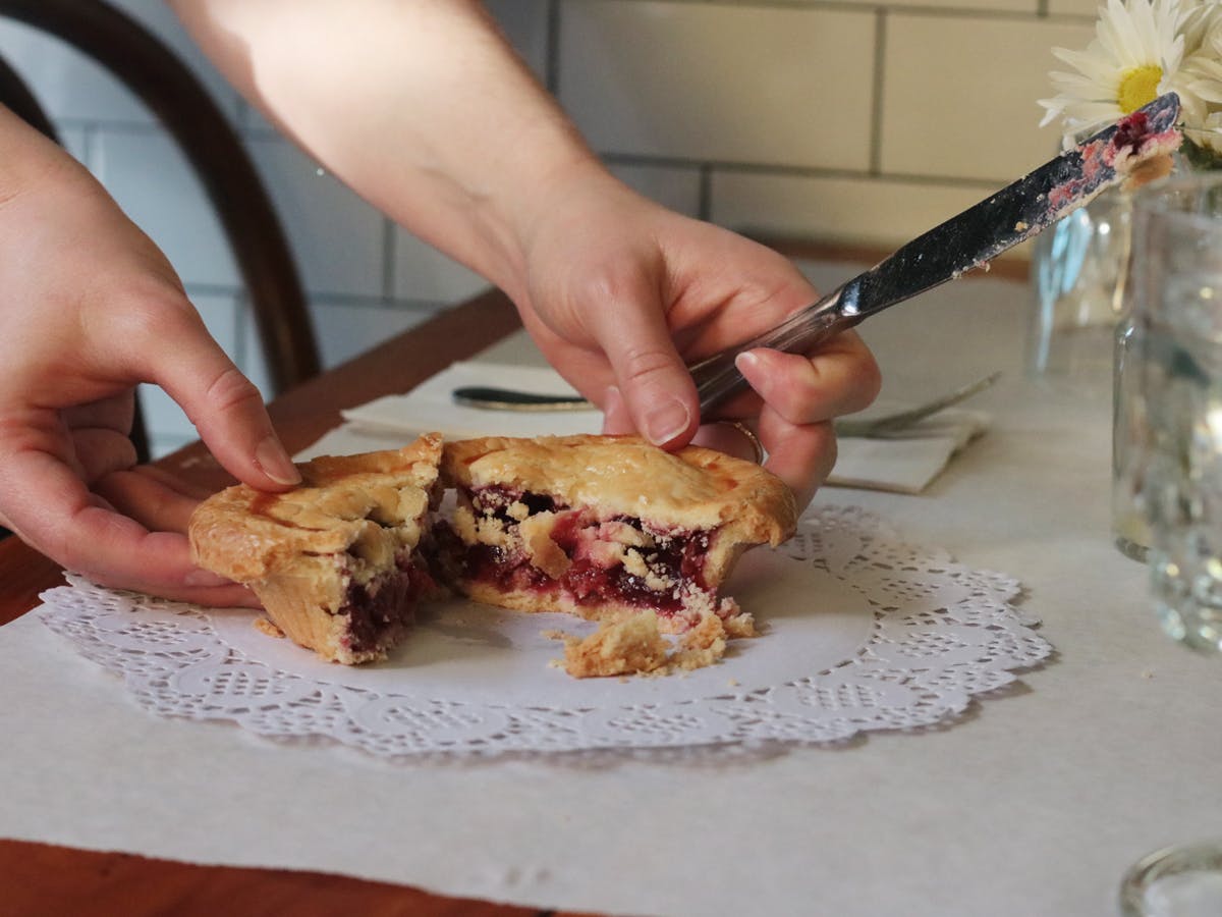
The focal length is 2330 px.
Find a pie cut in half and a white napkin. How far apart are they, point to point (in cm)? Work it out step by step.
Pie cut in half: pixel (605, 526), depth ≈ 72.4 cm
White napkin: pixel (459, 421), depth ≈ 88.3 cm
Gap across the image ≈ 6.6 cm
Depth gap = 88.3 − 72.4 = 15.9 cm
Total distance = √(gap across the image² + depth gap²) = √(6.6² + 15.9²) = 17.2 cm
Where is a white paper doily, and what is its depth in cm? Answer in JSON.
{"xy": [508, 691], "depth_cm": 66.0}
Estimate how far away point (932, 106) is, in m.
1.205
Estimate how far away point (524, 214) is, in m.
0.854
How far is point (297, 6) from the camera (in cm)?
92.8
